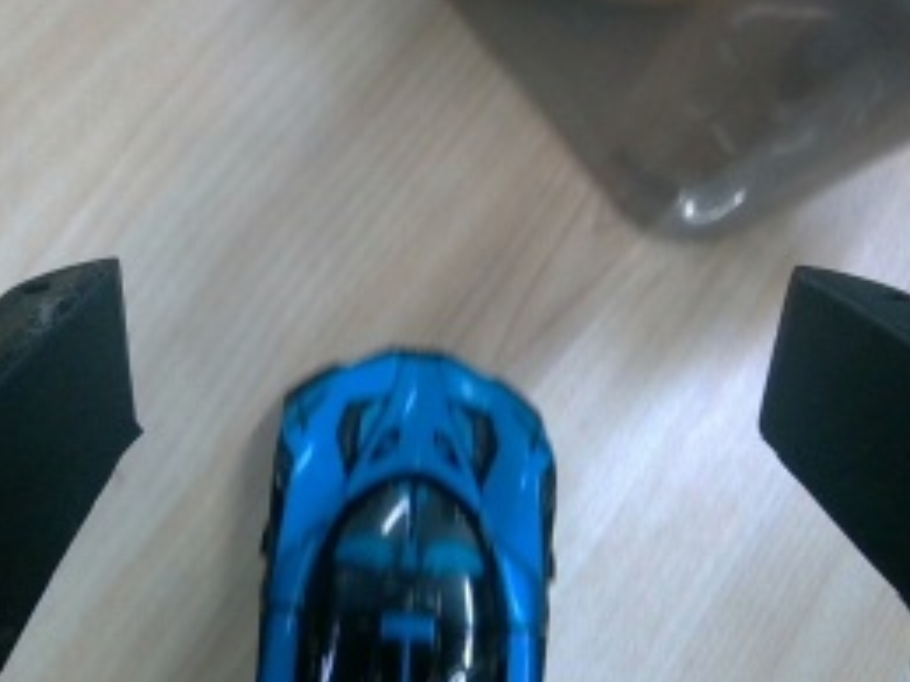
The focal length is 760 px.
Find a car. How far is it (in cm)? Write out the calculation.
Position in the image: (411, 480)
Endpoints: (271, 520), (551, 530)
Apparent span = sqrt((551 - 271)^2 + (530 - 520)^2) = 280 px
Physical span ≈ 6.4 cm
Depth = focal length * physical span / apparent span = 760 * 6.4 / 280 = 17.4 cm
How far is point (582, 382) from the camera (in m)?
0.21
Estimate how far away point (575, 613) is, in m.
0.19
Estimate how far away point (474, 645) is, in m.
0.16
